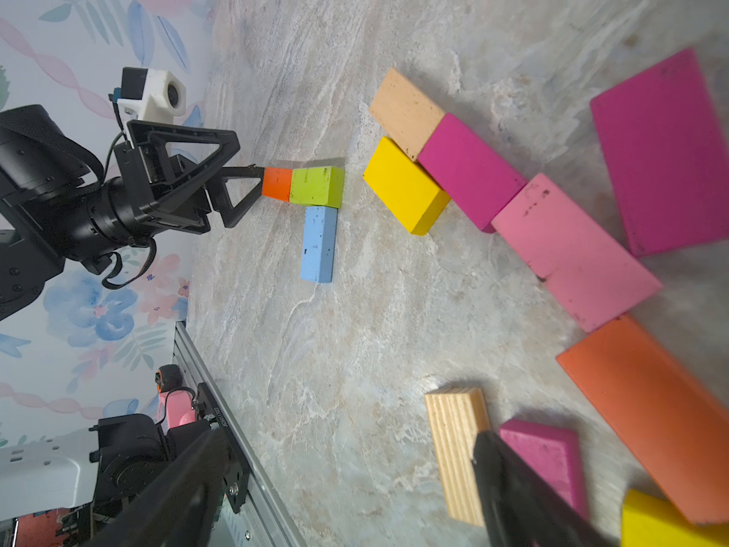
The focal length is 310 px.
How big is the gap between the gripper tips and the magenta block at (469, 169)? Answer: I'd put it at 13.6 cm.
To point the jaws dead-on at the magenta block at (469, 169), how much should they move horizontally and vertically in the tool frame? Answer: It's 5.9 cm to the right and 6.1 cm up in the gripper's frame.
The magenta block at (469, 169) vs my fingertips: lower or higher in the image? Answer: In the image, the magenta block at (469, 169) appears higher than the fingertips.
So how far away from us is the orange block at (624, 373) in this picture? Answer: Its depth is about 11.3 cm.
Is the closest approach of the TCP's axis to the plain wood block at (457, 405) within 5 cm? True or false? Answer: False.
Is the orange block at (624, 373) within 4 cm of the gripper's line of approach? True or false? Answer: False.
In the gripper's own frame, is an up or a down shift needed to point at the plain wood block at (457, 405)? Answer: Move down.
